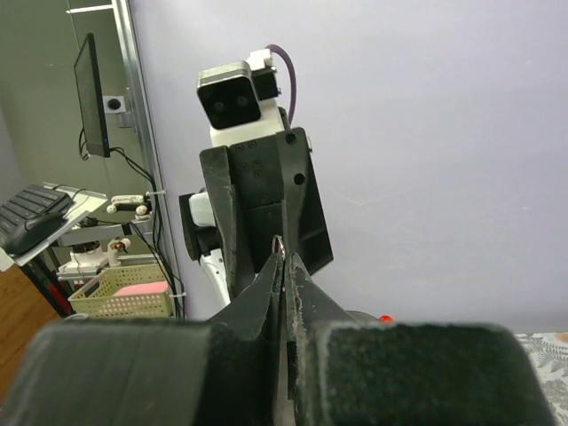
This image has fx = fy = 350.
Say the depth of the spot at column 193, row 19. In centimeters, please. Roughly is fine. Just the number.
71
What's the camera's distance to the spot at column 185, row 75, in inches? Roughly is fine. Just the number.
29
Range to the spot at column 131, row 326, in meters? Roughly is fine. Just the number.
0.03
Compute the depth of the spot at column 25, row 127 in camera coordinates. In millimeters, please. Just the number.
2273
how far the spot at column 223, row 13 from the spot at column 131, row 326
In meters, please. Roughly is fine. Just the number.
0.80
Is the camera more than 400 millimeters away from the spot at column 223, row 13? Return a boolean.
True
